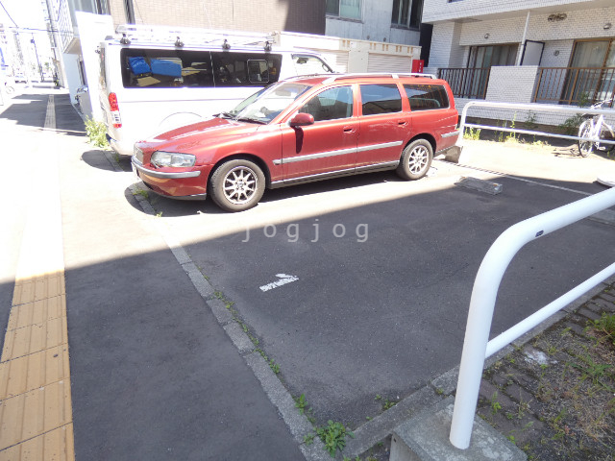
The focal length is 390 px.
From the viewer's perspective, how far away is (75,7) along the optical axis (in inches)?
814

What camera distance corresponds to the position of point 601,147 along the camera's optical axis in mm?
10516

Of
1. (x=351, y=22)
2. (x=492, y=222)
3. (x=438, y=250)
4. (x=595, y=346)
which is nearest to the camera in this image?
(x=595, y=346)

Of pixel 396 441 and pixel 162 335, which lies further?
pixel 162 335

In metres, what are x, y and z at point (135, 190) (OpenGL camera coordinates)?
(-2.96, 0.68, -6.71)

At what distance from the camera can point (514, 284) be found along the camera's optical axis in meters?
4.03

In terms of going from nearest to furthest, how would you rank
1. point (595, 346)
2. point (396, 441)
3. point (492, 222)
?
point (396, 441) → point (595, 346) → point (492, 222)

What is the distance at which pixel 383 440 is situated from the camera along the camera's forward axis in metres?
2.30

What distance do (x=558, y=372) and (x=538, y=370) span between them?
0.45 feet

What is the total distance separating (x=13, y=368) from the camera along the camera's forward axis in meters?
2.87

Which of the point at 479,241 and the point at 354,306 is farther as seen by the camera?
the point at 479,241

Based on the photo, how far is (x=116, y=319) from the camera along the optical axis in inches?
134

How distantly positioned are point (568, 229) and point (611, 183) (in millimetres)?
2746

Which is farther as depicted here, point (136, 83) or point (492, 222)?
point (136, 83)

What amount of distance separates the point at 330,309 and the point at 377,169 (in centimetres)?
393

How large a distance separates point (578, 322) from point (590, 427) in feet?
4.13

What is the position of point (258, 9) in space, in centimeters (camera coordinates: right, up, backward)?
(-185, 844, -1492)

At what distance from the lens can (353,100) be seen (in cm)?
636

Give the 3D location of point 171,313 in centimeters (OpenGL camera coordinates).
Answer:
(-122, -74, -350)

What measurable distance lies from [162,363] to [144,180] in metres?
3.60

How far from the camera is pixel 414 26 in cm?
1905

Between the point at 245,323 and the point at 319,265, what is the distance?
1262 mm

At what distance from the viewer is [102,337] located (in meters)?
3.19
